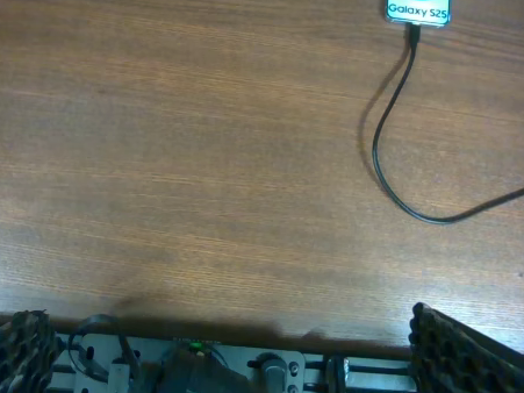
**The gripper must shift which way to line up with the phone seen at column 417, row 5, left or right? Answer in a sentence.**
I'd say right.

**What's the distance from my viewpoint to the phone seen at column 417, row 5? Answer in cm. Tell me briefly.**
Looks like 40.1 centimetres.

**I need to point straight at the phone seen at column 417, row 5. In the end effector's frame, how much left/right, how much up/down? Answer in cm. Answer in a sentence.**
Move 19.4 centimetres to the right and 8.1 centimetres up.

